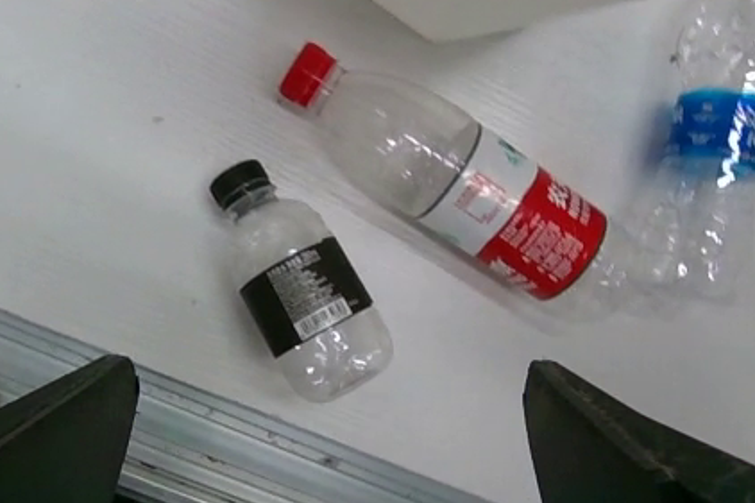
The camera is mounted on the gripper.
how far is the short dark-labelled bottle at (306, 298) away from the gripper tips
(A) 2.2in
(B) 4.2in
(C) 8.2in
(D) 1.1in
(C)
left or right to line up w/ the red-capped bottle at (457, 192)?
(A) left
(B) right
(B)
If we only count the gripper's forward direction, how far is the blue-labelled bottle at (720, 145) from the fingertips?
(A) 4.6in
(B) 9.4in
(B)
